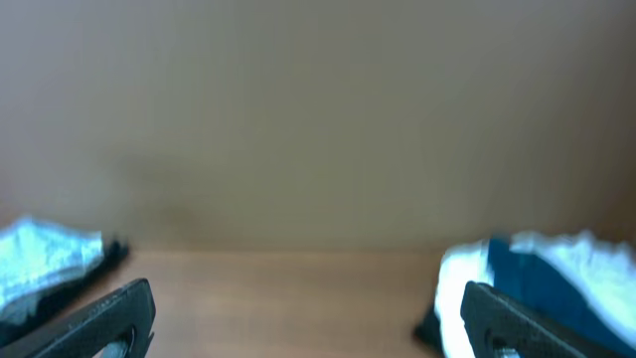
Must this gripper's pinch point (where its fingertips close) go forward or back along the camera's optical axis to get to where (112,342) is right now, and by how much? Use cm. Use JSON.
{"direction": "back", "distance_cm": 1.9}

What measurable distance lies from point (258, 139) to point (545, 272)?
0.50 meters

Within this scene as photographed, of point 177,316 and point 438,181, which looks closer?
point 177,316

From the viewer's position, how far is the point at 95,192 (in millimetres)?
671

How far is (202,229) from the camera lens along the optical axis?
68.8cm

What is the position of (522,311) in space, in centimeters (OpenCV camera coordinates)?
(4.7, 3.0, 7.2)

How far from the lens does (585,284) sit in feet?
1.52

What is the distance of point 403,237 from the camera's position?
64.2cm

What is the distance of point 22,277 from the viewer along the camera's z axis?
1.733 feet

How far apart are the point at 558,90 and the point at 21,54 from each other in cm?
88.0

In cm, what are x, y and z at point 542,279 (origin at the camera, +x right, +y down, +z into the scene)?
(33.3, 15.0, 46.9)

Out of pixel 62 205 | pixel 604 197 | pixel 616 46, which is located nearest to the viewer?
pixel 616 46

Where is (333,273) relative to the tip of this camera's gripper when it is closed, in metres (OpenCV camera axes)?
(0.033, 0.140, 0.492)

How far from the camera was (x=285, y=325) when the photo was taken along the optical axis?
0.49 metres

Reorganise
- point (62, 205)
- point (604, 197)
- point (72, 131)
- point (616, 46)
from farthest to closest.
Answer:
point (62, 205) → point (72, 131) → point (604, 197) → point (616, 46)

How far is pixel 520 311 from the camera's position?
0.07m

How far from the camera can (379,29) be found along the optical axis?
47.0cm

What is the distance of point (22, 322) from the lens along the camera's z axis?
0.51 metres

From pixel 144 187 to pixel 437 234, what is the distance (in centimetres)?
59.5

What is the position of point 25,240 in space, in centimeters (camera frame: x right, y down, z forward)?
(-58.1, 12.5, 64.0)

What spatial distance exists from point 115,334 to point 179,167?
0.59 m

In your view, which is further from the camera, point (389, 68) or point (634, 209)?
point (634, 209)

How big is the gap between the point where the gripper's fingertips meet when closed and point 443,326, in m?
0.43

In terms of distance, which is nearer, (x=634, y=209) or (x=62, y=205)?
(x=634, y=209)

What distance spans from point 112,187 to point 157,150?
0.15 metres

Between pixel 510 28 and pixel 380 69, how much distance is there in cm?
18.7

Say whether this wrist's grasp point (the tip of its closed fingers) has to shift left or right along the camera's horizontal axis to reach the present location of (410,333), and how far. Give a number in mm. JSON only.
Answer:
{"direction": "right", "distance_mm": 138}
